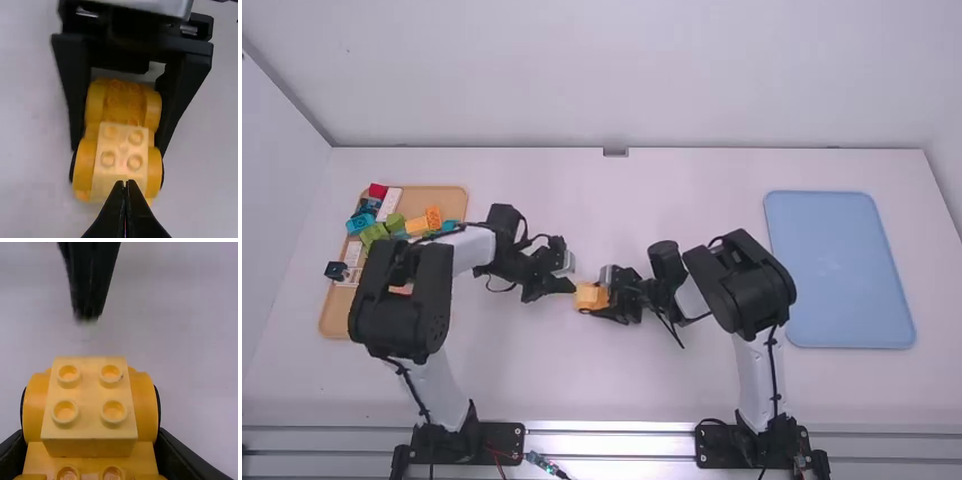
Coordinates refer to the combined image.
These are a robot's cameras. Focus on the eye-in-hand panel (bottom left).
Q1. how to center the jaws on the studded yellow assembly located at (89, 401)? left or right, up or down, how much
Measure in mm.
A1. The move is 1mm left and 31mm up.

